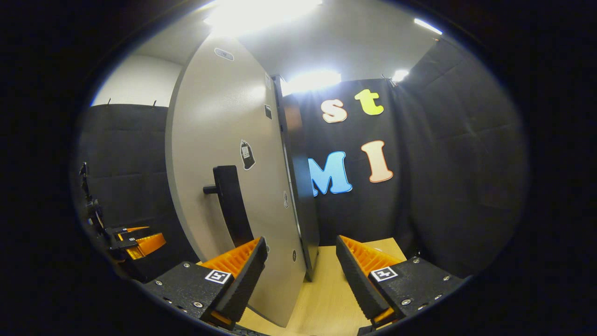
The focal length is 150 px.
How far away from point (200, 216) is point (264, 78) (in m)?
0.436

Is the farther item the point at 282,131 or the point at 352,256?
the point at 282,131

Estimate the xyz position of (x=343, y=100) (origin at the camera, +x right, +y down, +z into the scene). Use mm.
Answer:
(348, -625, 1007)

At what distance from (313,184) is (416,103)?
944 millimetres

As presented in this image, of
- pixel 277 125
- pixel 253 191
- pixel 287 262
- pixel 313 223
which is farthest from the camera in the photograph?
pixel 313 223

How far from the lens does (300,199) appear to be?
17.80 inches

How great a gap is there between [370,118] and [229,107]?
0.995m

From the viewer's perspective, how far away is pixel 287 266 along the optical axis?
0.303 meters

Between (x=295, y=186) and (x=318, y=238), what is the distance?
1.416 feet

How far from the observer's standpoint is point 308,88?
3.661 feet

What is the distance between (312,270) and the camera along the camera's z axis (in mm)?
463

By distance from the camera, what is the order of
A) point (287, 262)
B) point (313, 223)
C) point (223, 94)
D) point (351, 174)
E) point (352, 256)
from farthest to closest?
point (351, 174) → point (313, 223) → point (287, 262) → point (223, 94) → point (352, 256)

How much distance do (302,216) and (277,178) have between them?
0.182 metres

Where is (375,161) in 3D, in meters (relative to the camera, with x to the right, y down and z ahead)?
(0.490, -0.074, 0.874)

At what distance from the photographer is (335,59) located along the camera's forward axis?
5.508 feet

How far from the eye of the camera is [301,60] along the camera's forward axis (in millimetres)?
1680

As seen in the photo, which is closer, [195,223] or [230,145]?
[195,223]

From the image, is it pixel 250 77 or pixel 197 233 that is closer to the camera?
pixel 197 233

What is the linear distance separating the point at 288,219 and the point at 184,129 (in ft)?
1.099

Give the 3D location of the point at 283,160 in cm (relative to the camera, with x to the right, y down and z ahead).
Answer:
(-4.4, -3.4, 41.4)

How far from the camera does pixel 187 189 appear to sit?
112 mm

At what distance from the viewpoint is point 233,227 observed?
0.132m

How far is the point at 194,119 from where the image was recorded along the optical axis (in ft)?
0.420
